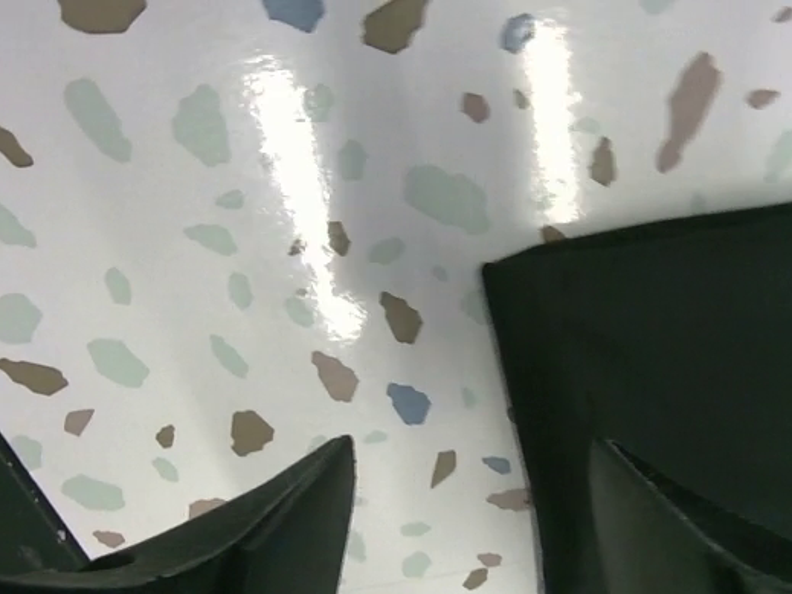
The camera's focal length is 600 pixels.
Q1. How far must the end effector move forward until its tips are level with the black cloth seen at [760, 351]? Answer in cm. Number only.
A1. 4.9

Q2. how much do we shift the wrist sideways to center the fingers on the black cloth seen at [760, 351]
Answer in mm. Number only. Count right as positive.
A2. 94

